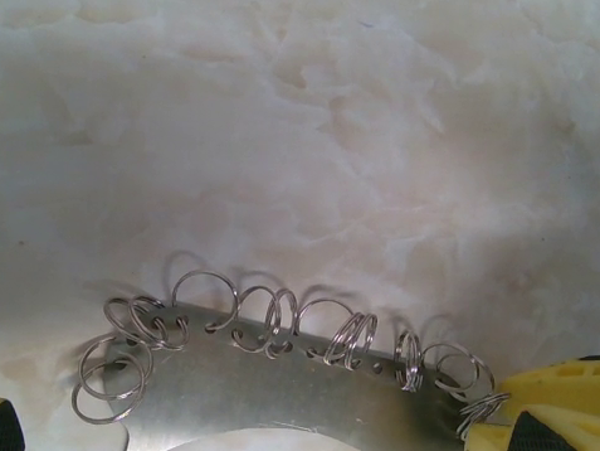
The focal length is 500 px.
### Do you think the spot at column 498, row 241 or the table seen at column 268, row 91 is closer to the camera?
the table seen at column 268, row 91

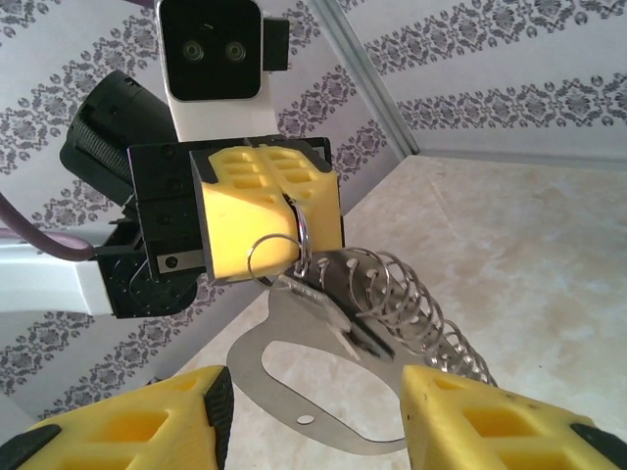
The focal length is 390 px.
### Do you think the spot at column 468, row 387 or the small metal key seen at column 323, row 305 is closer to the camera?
the spot at column 468, row 387

